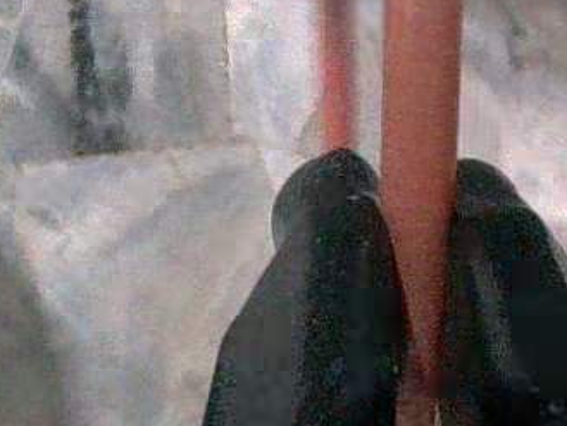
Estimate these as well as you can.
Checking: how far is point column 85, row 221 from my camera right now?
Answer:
69.3cm
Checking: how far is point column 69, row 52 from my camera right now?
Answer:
69.4cm
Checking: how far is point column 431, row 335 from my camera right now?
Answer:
7.6cm
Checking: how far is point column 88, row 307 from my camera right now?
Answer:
69.0cm
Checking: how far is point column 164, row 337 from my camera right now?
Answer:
71.6cm
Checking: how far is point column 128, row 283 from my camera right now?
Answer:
70.5cm
